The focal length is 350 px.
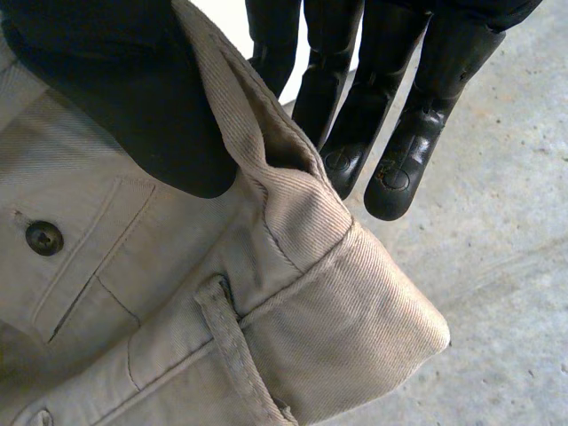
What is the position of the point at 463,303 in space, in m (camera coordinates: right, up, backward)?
(0.331, -0.169, -0.630)

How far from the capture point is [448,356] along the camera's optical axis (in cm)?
60.9

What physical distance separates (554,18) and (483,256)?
55.5 cm

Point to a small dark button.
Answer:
(43, 236)

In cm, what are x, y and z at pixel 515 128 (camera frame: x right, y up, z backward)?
(47.7, 16.7, -70.6)

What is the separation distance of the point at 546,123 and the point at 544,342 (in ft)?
1.375

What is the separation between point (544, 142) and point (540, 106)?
8.0 cm

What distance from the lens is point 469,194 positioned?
2.260ft

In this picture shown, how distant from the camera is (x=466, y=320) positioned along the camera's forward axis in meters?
0.619

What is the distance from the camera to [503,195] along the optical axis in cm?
67.2

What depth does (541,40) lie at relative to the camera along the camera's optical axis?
2.441 feet

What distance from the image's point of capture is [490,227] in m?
0.660

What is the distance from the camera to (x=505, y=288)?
0.619 meters

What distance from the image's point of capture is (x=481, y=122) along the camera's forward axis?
72.8 cm

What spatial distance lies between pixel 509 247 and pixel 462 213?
0.327 feet
